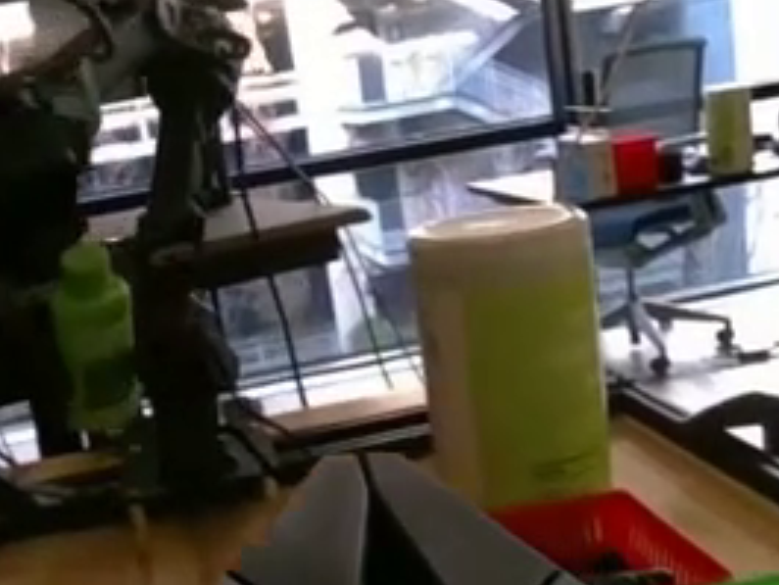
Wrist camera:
Would the green Pert bottle be too wide to fit between fingers spread 2.1 cm apart? Yes or no? Answer: Yes
Move the green Pert bottle, not the camera: which way, horizontally, gets it centred in the image? Answer: Right
